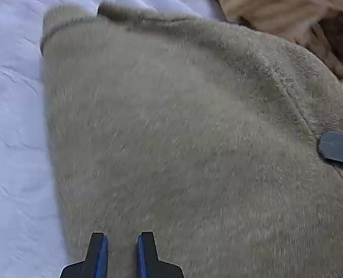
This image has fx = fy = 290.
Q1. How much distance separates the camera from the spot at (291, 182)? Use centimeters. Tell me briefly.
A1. From where the picture was taken, the spot at (291, 182) is about 15.7 cm away.

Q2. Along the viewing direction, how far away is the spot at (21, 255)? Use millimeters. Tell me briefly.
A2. The depth of the spot at (21, 255) is 139 mm.

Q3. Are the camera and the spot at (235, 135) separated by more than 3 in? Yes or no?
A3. Yes

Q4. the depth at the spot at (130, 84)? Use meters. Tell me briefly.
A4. The z-distance from the camera to the spot at (130, 84) is 0.168 m.

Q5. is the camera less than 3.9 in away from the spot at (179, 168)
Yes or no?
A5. No

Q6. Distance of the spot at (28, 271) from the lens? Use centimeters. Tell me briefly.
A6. The spot at (28, 271) lies at roughly 13.7 cm from the camera.

